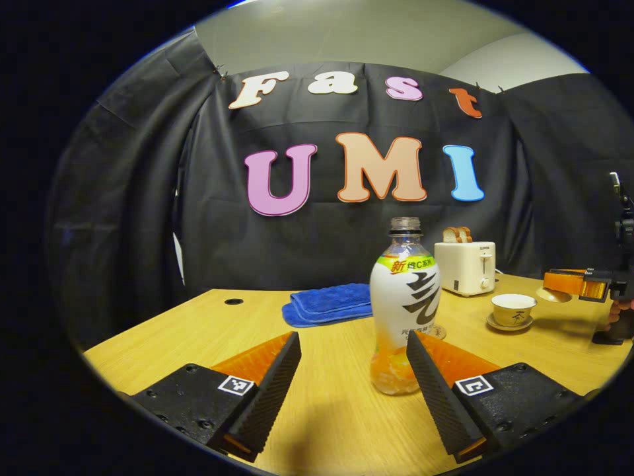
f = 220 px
(1) How far is the spot at (205,357) from where the picture was taken? Give it in centimeters. No need to be exact.
Solution: 26 cm
(2) For the spot at (482,298) and the spot at (264,333), whose distance to the camera is larger?
Solution: The spot at (482,298)
(3) How far from the camera would you say the spot at (460,238) is? Give it in centimeters. No need to be exact.
Solution: 57 cm
(4) Guess how far the spot at (461,113) is from the lens. Give it in centimeters. No need to be exact.
Solution: 76 cm
(5) The spot at (505,233) or the spot at (400,238), farther from camera?
Solution: The spot at (505,233)
